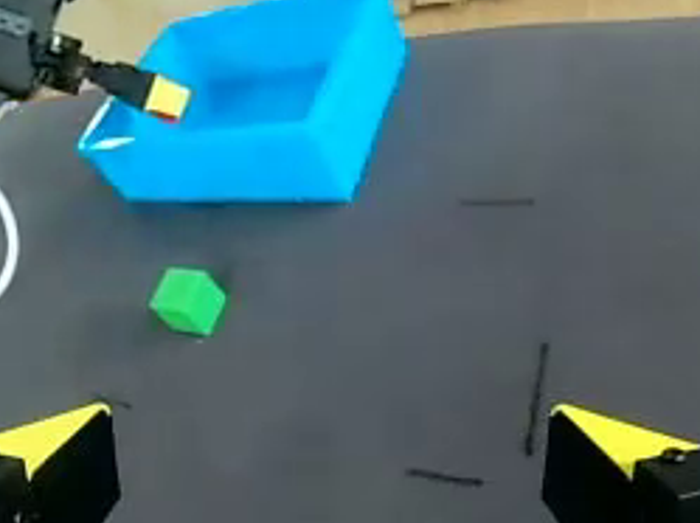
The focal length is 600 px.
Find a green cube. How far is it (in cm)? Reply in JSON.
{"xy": [186, 299], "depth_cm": 35.0}
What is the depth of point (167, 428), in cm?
32.8
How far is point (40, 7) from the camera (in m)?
0.329
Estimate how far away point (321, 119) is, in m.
0.349
